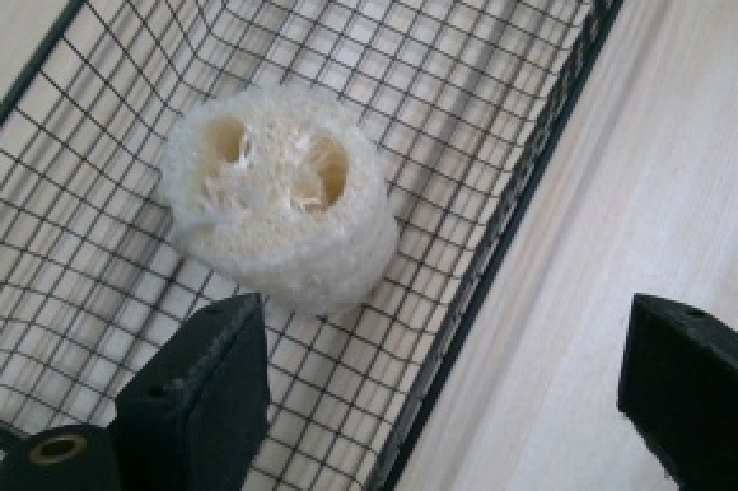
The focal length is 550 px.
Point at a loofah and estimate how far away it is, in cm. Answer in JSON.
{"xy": [278, 197], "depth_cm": 15.2}
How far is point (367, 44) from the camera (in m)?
0.247
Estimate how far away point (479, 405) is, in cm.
22.7
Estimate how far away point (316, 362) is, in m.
0.226
